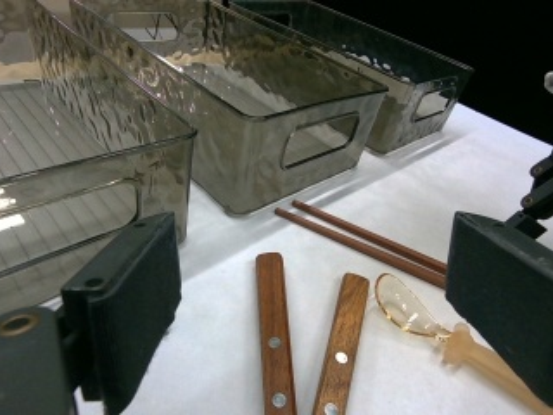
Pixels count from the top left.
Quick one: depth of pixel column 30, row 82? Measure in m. 0.349 meters.
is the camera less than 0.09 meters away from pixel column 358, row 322 No.
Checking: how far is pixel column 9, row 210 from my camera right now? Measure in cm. 14.3 centimeters.
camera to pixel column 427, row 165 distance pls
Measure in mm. 380 millimeters.
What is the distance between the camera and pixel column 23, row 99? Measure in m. 0.327 meters.
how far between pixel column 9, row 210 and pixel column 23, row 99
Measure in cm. 23.9 centimeters.
